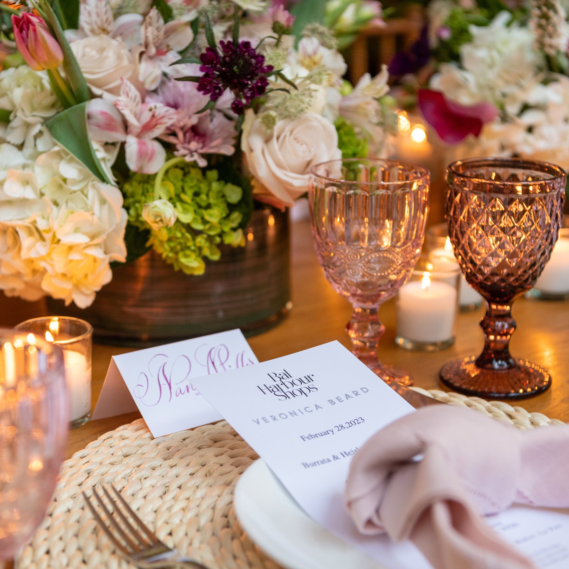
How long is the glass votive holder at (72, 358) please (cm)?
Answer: 7.3 cm
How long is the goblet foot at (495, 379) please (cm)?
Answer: 7.9 cm
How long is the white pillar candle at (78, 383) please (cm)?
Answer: 4.4 cm
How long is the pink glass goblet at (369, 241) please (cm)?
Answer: 15.2 cm
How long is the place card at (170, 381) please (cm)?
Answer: 11.5 cm
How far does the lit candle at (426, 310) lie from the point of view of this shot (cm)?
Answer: 93.8 cm
